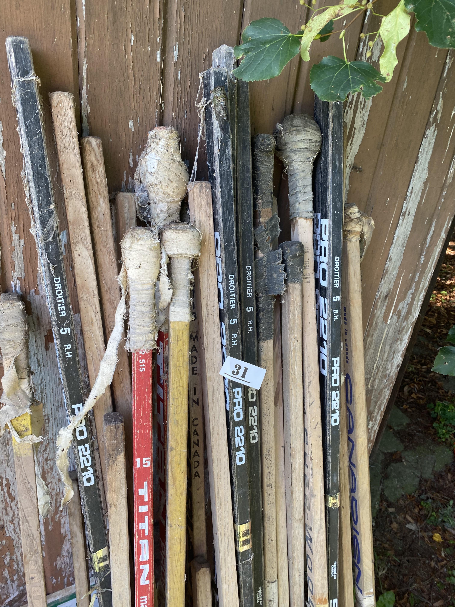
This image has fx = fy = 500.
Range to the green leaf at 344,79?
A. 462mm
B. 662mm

B. 662mm

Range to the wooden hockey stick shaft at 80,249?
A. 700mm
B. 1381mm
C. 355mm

A. 700mm

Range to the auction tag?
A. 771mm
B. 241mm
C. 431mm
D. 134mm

A. 771mm

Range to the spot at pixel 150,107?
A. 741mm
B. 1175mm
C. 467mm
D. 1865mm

A. 741mm

